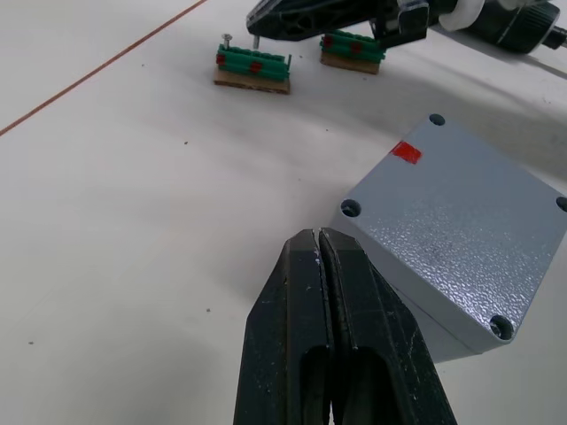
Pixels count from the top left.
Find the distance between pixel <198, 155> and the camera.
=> 20.3 centimeters.
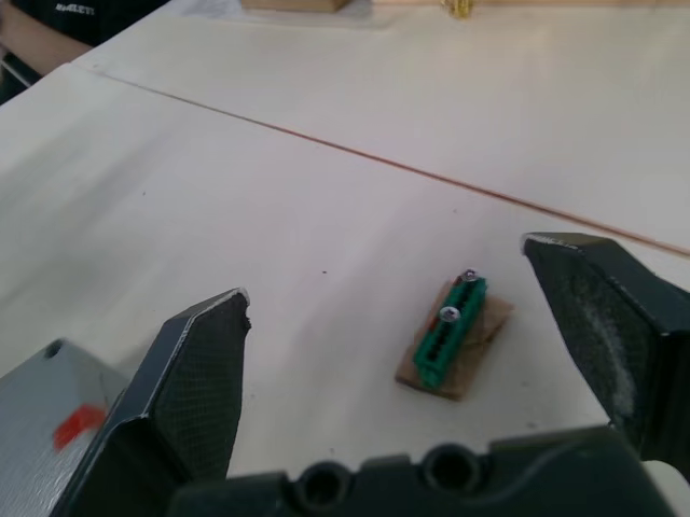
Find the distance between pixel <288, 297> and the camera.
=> 18.2 centimeters.
